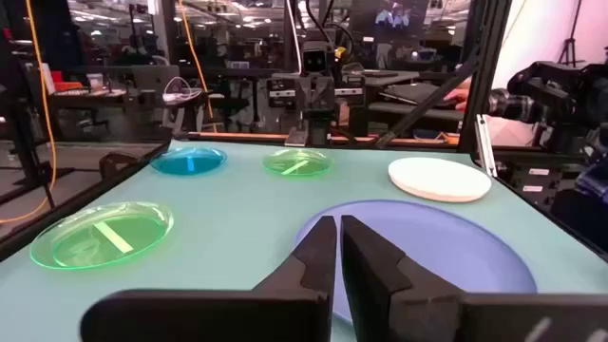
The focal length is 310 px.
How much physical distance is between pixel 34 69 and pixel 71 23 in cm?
170.6

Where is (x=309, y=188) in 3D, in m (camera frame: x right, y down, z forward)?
(0.004, 0.025, 0.553)

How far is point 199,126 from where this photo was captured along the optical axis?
275.1 centimetres

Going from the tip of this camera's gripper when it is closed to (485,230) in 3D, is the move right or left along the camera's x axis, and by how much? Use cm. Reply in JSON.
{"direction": "right", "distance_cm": 22.7}

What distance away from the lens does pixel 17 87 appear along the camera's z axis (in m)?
2.007

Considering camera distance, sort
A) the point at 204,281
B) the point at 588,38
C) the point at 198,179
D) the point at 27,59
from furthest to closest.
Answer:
the point at 588,38, the point at 27,59, the point at 198,179, the point at 204,281

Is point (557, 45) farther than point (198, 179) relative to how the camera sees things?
Yes

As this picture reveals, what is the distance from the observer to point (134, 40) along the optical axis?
338.1cm

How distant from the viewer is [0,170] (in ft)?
9.525

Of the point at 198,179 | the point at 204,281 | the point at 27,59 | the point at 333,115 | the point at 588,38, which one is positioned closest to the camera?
the point at 204,281

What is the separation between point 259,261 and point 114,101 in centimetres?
229.5

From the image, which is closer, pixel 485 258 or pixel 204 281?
pixel 204 281

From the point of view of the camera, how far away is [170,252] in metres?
0.378

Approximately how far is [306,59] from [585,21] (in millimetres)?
3528

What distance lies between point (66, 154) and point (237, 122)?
6.129 feet

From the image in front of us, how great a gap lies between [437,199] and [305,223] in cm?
23.9

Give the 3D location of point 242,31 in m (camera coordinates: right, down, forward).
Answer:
(-0.724, -1.614, 3.467)

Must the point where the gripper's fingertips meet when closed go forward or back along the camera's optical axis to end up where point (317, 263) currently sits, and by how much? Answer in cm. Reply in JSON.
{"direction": "back", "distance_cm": 4.0}

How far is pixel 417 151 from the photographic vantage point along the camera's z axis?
745 millimetres

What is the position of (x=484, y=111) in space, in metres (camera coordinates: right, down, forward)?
(0.406, -0.143, 0.696)

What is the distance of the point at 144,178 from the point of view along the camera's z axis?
58.5 cm

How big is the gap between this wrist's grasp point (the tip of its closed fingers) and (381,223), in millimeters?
339

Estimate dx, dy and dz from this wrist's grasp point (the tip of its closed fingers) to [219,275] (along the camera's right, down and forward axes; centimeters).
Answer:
(-10.6, 9.3, 22.9)

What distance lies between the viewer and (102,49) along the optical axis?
336.5 cm

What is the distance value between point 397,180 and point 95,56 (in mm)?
3990

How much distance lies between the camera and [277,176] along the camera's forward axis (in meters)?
0.602
